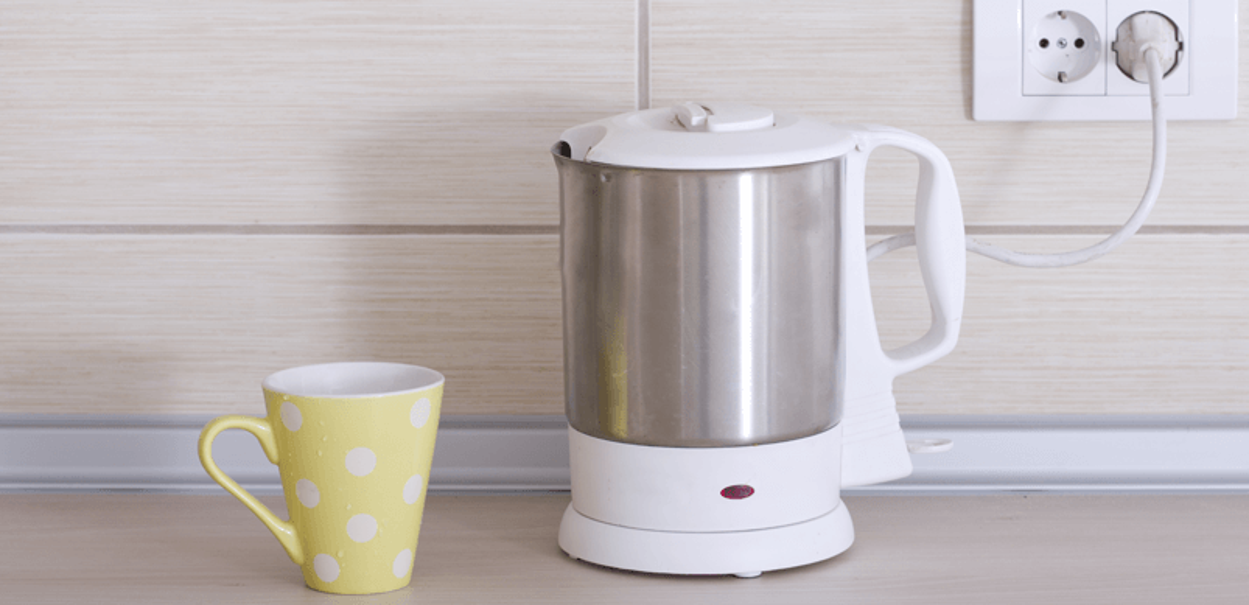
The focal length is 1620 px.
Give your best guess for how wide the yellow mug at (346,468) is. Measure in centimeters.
About 11.0 cm

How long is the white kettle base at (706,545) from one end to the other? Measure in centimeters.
About 14.6 cm

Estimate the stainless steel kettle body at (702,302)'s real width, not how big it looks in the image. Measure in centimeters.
About 13.8 cm

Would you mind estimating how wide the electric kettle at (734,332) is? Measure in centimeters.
About 18.9 cm

